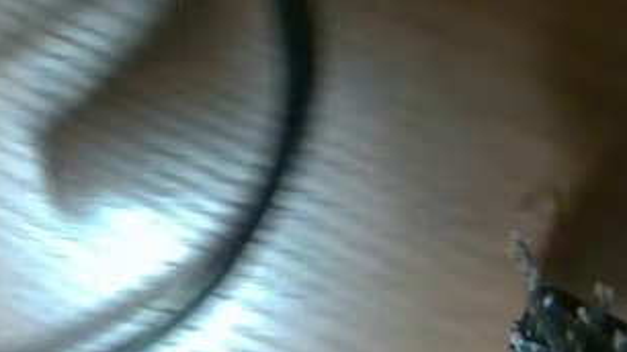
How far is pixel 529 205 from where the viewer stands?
0.11 meters

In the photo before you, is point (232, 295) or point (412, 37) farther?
point (232, 295)

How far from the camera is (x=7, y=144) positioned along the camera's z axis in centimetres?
11.4

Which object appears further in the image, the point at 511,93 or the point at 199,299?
the point at 199,299

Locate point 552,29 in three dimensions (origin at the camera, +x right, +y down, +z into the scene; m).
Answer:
(0.032, -0.020, 0.098)

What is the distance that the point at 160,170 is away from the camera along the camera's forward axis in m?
0.11

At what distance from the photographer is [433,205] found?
0.11m

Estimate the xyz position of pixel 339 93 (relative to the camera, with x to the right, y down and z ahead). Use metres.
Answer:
(0.004, -0.013, 0.104)

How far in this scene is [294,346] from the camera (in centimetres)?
12.4

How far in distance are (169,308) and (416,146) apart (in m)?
0.05

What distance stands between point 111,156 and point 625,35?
0.259 ft

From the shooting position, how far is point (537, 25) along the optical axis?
9.8cm

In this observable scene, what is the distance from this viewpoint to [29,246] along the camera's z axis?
0.12m

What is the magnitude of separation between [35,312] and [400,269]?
2.81 inches

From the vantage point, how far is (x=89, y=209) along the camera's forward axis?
118 mm

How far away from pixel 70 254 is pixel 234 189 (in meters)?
0.04

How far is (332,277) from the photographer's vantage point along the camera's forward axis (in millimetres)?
117

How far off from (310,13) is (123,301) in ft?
0.21

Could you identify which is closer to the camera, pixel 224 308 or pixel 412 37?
pixel 412 37

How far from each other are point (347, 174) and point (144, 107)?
0.04 metres

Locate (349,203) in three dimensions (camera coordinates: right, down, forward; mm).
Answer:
(5, 4, 112)
